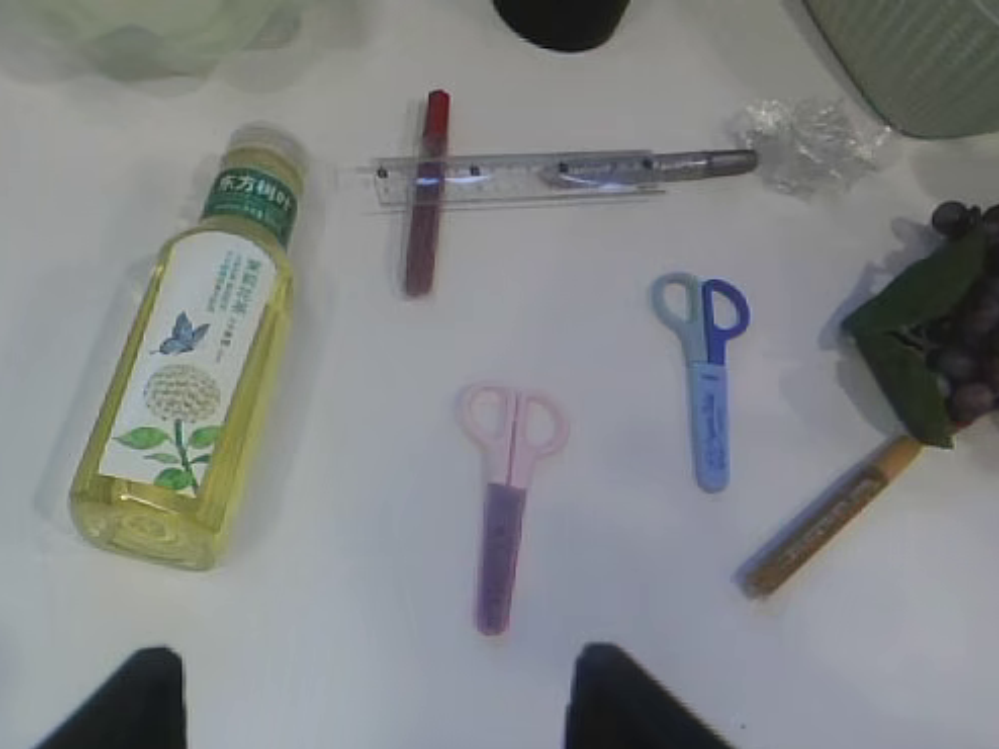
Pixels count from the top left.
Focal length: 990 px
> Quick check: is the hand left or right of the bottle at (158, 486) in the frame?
right
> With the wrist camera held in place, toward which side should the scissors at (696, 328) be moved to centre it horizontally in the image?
left
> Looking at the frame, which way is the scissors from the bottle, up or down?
up
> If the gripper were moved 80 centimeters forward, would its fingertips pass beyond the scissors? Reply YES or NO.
YES
